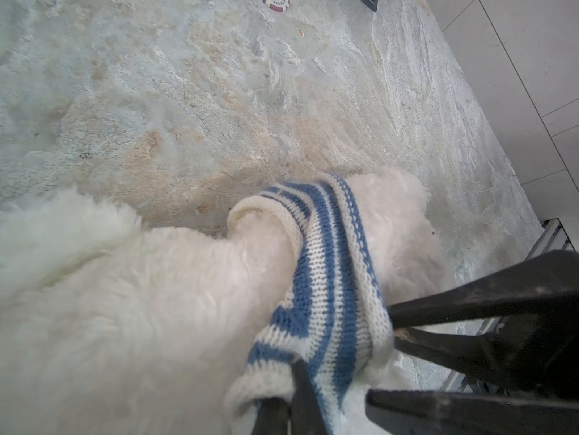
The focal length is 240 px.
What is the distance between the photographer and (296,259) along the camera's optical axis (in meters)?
0.105

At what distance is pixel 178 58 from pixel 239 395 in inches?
9.96

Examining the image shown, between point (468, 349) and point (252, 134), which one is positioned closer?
point (468, 349)

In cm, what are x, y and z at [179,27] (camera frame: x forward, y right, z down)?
(23.3, -10.2, -16.3)

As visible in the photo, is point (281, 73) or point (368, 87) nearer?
point (281, 73)

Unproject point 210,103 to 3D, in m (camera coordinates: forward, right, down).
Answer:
(0.225, -0.072, -0.096)

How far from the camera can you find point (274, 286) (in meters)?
0.102

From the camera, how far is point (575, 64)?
40.9cm

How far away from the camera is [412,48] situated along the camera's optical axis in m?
0.409

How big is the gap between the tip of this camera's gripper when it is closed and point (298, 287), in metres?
0.031

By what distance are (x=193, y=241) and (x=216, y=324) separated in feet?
0.121

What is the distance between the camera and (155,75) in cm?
21.1

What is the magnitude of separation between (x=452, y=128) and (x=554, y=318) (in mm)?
395

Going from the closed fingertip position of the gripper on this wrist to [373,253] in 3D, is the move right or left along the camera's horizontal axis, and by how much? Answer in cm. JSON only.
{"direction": "right", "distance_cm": 4.2}

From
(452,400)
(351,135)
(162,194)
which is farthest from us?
(351,135)

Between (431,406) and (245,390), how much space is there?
0.058 metres

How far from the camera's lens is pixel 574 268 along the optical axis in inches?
3.33

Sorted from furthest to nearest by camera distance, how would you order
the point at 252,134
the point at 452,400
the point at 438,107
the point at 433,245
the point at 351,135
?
the point at 438,107, the point at 351,135, the point at 252,134, the point at 433,245, the point at 452,400

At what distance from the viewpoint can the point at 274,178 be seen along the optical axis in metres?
0.232

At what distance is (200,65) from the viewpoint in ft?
0.760

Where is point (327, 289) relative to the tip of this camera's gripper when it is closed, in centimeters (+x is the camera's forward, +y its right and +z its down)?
(0.5, 1.7, -2.9)

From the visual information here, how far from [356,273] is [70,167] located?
0.196m

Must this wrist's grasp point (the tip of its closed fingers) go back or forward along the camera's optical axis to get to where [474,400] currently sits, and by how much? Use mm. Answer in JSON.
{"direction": "back", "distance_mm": 21}

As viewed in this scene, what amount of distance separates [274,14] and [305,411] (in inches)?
13.88

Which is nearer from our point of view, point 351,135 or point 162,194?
point 162,194

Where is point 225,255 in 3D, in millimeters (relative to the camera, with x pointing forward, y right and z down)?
(106, -28, 16)

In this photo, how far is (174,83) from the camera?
0.707 ft
